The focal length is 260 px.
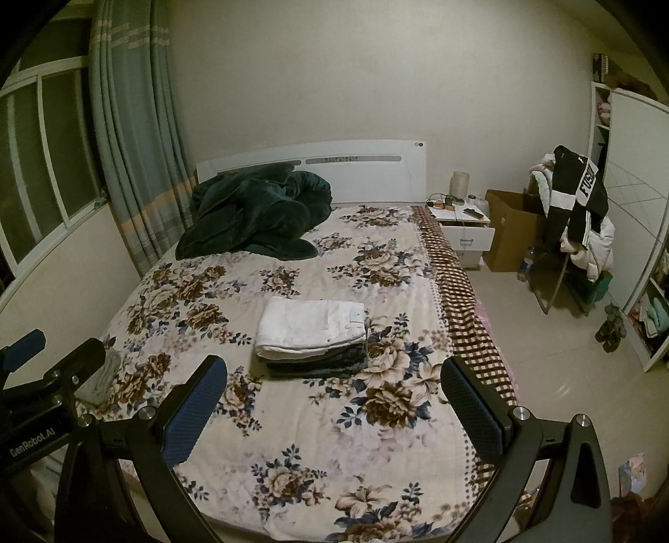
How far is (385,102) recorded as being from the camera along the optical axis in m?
1.59

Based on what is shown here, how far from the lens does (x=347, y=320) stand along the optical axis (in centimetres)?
81.3

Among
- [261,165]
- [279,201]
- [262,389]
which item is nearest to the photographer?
[262,389]

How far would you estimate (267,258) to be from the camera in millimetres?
1426

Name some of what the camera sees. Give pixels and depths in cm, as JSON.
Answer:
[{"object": "cardboard box", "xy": [510, 226], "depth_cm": 170.8}, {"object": "dark green blanket", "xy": [255, 217], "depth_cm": 137.5}, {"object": "white nightstand", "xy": [464, 230], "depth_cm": 173.6}, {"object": "white headboard", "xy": [368, 167], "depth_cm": 188.2}]

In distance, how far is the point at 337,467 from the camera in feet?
1.95

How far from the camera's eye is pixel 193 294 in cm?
120.8

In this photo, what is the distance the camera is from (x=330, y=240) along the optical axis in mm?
1544

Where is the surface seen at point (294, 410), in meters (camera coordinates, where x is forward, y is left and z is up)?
(0.727, 0.122, -0.386)

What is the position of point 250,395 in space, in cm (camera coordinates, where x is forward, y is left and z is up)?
(77.3, 27.7, -36.3)

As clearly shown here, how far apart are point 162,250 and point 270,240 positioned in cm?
101.9

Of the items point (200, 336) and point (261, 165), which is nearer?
point (200, 336)

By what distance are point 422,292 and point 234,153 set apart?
186.3 cm

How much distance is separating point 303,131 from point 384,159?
67.6 centimetres

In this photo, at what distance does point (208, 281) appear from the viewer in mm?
1289

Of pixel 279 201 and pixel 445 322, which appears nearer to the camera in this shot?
pixel 445 322

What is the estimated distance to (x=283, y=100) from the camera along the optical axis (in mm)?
1610

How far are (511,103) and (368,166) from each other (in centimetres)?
148.3
